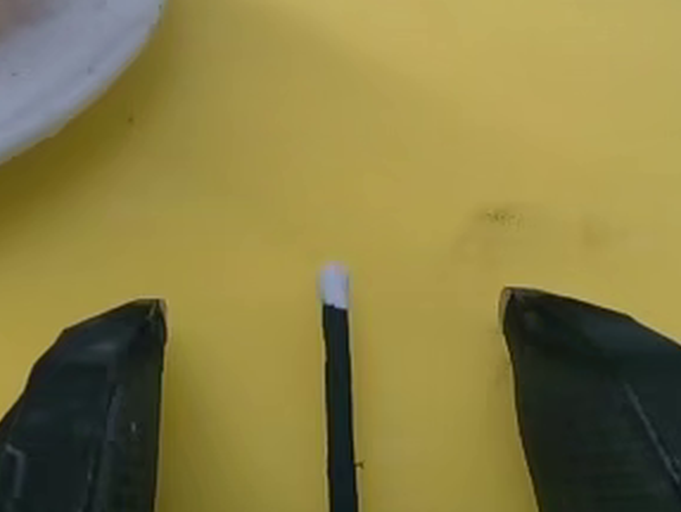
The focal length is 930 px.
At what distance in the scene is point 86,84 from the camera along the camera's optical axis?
0.12 metres

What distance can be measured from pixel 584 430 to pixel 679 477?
0.01m

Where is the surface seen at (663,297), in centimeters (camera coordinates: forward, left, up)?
(13.0, -4.4, -0.6)

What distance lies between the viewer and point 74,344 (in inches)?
3.27

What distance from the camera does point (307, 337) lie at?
11.5 centimetres

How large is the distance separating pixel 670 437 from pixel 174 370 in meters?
0.06

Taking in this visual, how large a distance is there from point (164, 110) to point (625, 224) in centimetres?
7.1

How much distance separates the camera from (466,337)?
119mm

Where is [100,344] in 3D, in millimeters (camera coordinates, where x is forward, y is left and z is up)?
(83, 22, -8)

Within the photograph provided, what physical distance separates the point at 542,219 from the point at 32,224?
72 millimetres

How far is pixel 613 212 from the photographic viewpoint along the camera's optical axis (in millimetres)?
140

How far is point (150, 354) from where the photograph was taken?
9.1 cm

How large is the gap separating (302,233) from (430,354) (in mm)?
25

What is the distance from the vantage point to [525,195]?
13.9cm

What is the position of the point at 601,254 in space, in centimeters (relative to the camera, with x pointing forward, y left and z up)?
(13.3, -3.7, 0.0)

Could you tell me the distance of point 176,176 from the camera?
131 mm

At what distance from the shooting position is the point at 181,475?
9.9 centimetres
